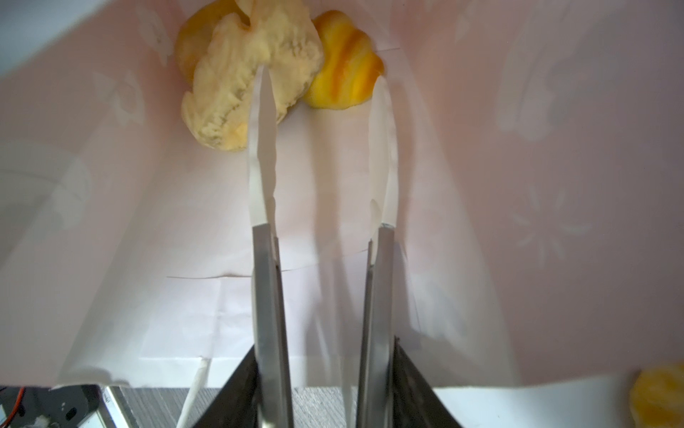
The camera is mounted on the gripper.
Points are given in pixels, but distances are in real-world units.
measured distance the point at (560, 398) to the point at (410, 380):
7.7 in
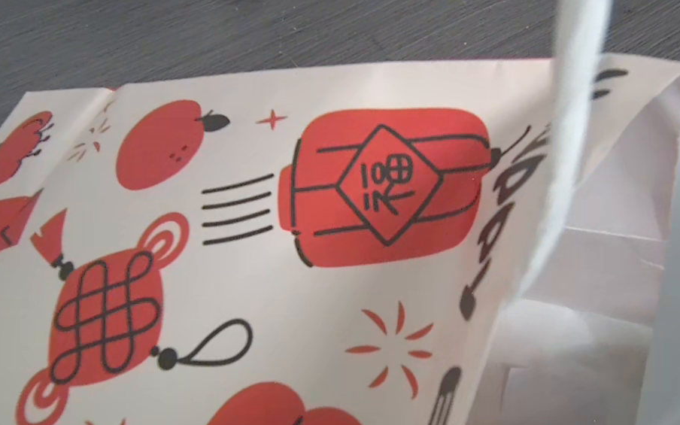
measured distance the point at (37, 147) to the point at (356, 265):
8.5 in
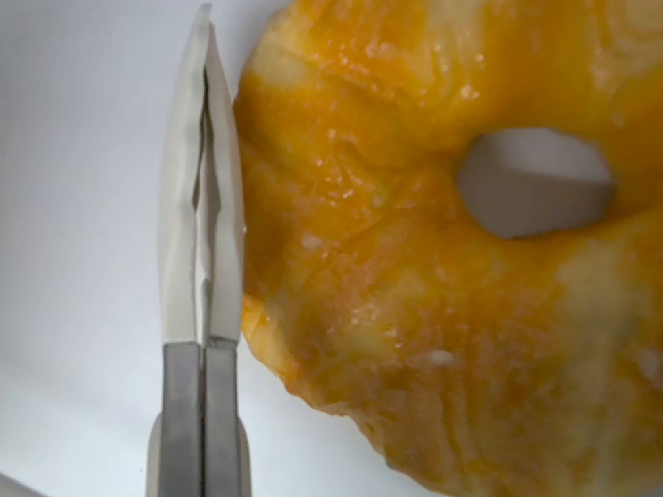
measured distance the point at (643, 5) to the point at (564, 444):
2.9 in
